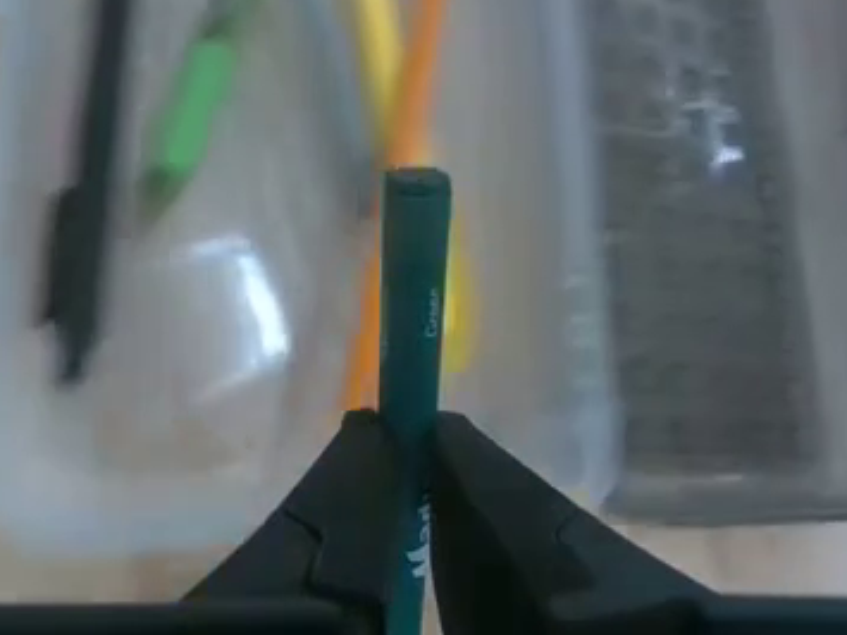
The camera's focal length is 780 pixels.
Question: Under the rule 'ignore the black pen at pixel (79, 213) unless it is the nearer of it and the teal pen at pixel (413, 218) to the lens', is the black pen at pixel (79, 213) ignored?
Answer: yes

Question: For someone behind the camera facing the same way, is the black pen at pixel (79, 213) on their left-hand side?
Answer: yes

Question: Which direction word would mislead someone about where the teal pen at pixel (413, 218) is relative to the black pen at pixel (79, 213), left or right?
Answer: left

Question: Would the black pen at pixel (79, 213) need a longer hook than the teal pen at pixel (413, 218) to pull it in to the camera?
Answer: yes

